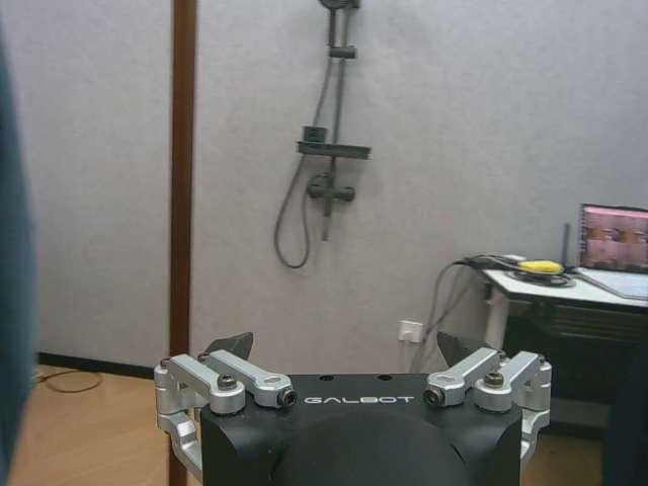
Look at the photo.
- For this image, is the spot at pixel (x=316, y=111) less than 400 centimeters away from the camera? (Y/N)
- Y
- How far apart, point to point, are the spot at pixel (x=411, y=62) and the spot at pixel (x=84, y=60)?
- 134 centimeters or so.
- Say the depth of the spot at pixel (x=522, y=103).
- About 152 centimeters.
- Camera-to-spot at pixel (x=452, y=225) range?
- Around 162 centimeters.
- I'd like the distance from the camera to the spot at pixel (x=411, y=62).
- 154 centimeters, roughly.
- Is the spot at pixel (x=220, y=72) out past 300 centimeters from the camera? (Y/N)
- N
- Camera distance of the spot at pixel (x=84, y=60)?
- The depth is 165 centimeters.
